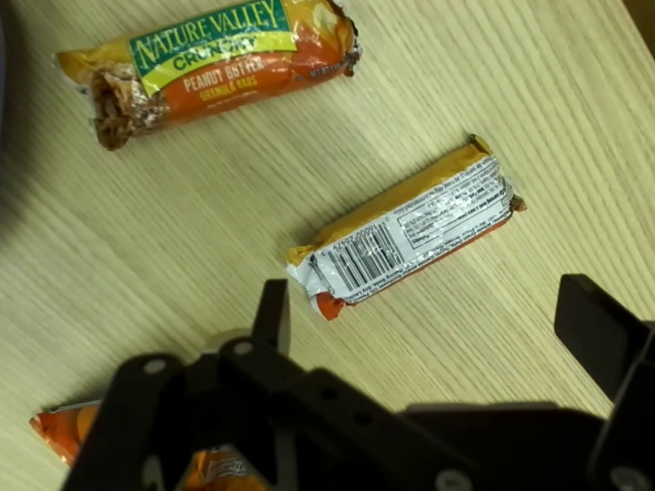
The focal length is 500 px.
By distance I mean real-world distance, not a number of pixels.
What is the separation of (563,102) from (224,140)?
0.18m

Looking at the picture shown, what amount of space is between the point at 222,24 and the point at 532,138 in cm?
16.9

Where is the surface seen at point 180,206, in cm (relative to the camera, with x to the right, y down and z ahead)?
(-7.5, -2.0, 25.4)

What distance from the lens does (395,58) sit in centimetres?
24.5

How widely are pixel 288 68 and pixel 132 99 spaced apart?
6.8 centimetres

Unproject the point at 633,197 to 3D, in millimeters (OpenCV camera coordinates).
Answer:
(175, -28, 285)

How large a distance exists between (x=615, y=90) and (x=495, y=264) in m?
0.11

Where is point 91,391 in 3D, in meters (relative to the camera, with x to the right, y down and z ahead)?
(-0.131, 0.081, 0.278)

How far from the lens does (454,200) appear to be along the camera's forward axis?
9.56 inches

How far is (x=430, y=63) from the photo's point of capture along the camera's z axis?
24.8cm

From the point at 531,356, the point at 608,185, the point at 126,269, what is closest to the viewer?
the point at 126,269

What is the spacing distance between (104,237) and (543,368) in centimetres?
26.8

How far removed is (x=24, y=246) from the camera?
0.25 metres

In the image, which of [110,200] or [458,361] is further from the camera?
[458,361]

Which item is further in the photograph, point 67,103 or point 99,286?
point 99,286

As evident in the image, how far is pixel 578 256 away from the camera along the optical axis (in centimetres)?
29.1

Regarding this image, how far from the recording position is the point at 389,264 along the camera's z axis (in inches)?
9.77

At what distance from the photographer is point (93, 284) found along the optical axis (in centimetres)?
26.0

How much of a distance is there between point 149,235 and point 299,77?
111mm

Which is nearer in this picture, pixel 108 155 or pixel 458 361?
pixel 108 155

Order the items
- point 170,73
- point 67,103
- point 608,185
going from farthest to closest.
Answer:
point 608,185 → point 67,103 → point 170,73

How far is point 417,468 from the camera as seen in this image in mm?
72

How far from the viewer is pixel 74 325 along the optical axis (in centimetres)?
26.5
